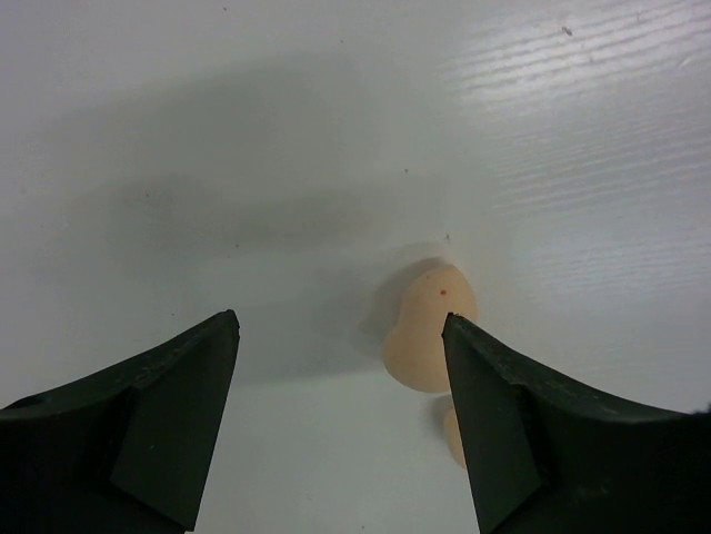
How far off is the spot at pixel x=331, y=485 from the spot at pixel x=53, y=120 (cm)? Reply in plain English.
A straight line from the spot at pixel x=53, y=120 to the spot at pixel x=331, y=485 would be 24.3 cm long.
At what distance from the camera does the spot at pixel x=361, y=238 appear (cm)? Reply in plain English.
The spot at pixel x=361, y=238 has a depth from the camera of 20.5 cm.
Out of the spot at pixel x=53, y=120 and the spot at pixel x=130, y=500, which is closer in? Reply in plain English.
Looking at the spot at pixel x=53, y=120 and the spot at pixel x=130, y=500, the camera sits closer to the spot at pixel x=130, y=500.
Need depth of the spot at pixel x=143, y=243 from the camera. Report lengths in cm. Reply in plain English.
The range from the camera to the spot at pixel x=143, y=243 is 21.4 cm.
Estimate how far from the lens the spot at pixel x=16, y=277 is. Report lengths in cm. Reply in plain English.
The camera sees the spot at pixel x=16, y=277 at a depth of 22.7 cm.
